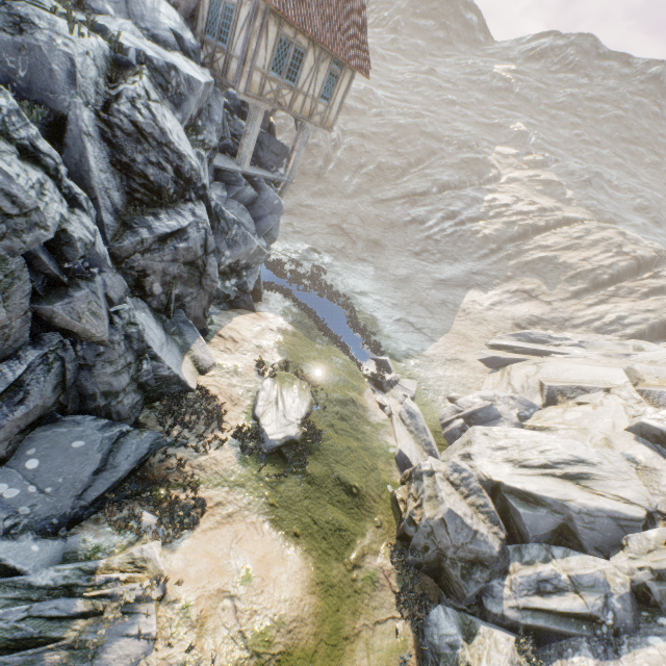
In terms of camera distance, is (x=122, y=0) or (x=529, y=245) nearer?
(x=122, y=0)

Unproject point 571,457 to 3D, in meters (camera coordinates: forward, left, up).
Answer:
(12.84, -9.21, -4.80)

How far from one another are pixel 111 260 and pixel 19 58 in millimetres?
3903

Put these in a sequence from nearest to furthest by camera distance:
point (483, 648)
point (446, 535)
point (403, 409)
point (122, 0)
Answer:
point (483, 648)
point (446, 535)
point (122, 0)
point (403, 409)

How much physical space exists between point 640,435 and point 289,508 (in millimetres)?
15099

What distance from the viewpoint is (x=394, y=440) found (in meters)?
15.0

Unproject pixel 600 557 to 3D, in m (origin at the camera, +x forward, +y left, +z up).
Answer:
(10.47, -8.42, -7.05)

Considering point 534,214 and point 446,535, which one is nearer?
point 446,535

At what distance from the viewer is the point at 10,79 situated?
251 inches

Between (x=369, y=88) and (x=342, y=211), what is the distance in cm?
3217

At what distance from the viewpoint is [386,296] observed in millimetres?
27844

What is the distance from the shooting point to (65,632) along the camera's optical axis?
5465 mm

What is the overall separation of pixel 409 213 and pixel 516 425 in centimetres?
2655

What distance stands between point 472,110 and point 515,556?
73.2 m

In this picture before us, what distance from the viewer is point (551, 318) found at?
94.0 ft

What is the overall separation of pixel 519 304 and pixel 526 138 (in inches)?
1778

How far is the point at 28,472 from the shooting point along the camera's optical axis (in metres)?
6.18

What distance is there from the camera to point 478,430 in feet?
49.8

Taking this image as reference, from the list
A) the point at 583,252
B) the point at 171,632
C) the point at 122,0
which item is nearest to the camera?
the point at 171,632

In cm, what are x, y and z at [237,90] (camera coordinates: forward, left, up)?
(1359, 389, 992)

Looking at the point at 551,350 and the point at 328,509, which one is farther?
the point at 551,350

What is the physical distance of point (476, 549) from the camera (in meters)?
9.84

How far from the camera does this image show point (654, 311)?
28562mm
